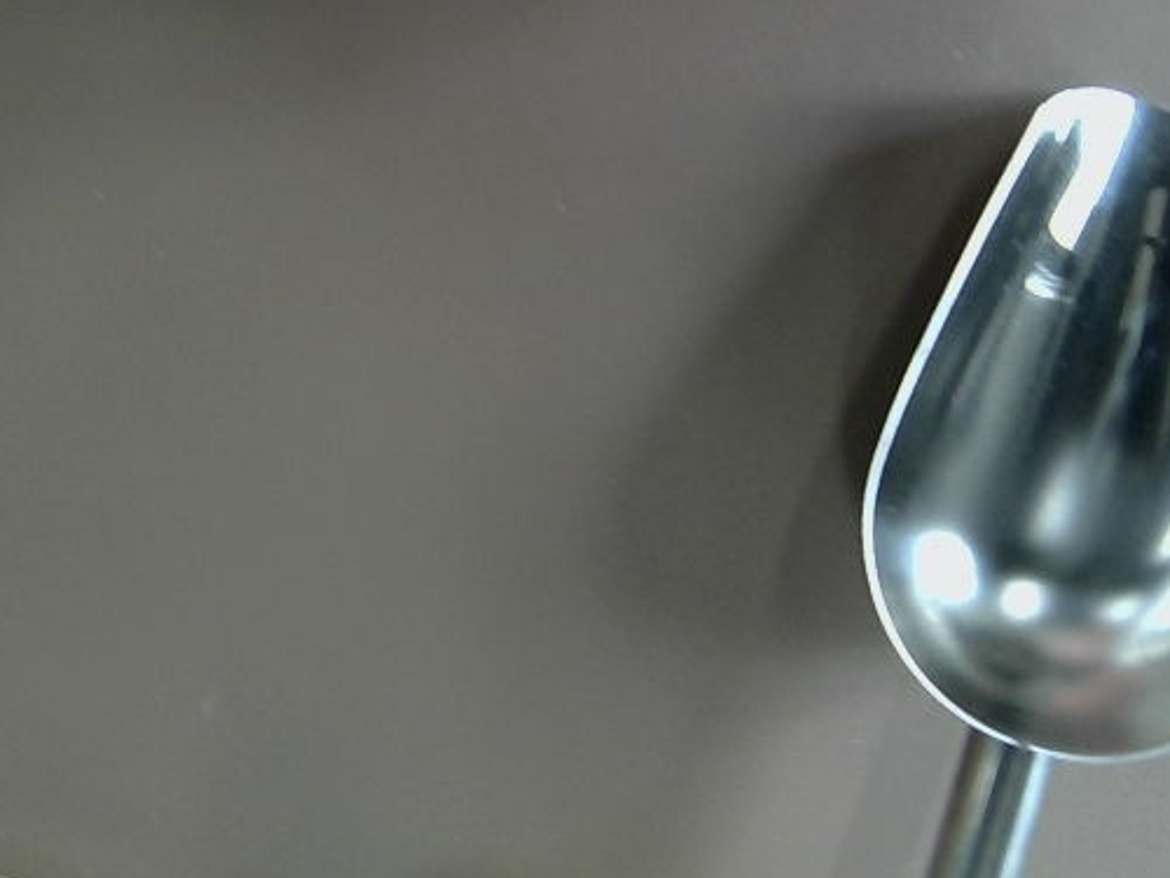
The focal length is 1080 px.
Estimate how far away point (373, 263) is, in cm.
27.5
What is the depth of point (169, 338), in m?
0.279
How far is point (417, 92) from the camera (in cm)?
26.8
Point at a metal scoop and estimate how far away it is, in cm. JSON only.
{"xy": [1089, 506], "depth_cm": 26.3}
